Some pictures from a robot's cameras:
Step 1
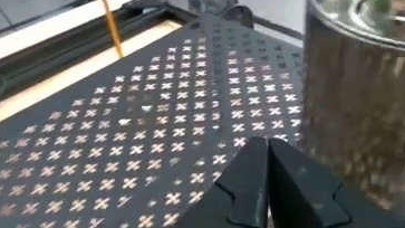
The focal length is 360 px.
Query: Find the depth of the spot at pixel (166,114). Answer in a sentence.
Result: I'd estimate 22.7cm.
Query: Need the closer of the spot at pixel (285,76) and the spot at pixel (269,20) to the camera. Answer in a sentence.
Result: The nearer one is the spot at pixel (285,76).
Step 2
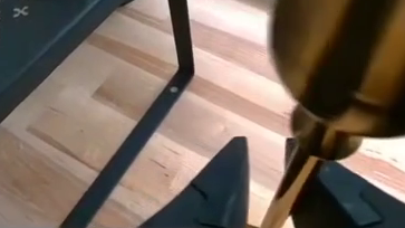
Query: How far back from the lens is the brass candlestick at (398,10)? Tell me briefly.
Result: 4.0cm.
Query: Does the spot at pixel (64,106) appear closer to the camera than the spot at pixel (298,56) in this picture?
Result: nope
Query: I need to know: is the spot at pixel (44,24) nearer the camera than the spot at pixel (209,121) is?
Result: yep
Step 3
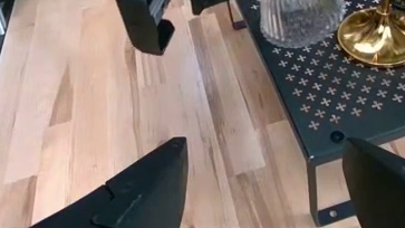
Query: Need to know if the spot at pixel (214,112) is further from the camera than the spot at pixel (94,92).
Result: nope
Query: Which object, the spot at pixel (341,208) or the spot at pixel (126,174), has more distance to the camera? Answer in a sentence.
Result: The spot at pixel (341,208) is further.
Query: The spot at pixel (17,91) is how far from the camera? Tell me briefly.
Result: 56.6cm, roughly.
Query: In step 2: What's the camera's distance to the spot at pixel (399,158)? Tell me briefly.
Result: Estimated at 26.4cm.
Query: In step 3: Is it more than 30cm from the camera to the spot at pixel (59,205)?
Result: yep
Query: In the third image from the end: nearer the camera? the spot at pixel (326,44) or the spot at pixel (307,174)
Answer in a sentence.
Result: The nearer one is the spot at pixel (307,174).
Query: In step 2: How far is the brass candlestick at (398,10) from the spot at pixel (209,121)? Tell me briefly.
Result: Straight line: 24.6cm.
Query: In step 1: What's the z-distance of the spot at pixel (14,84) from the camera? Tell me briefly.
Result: 50.4cm or so.
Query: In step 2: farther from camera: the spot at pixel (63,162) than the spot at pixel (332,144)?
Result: yep
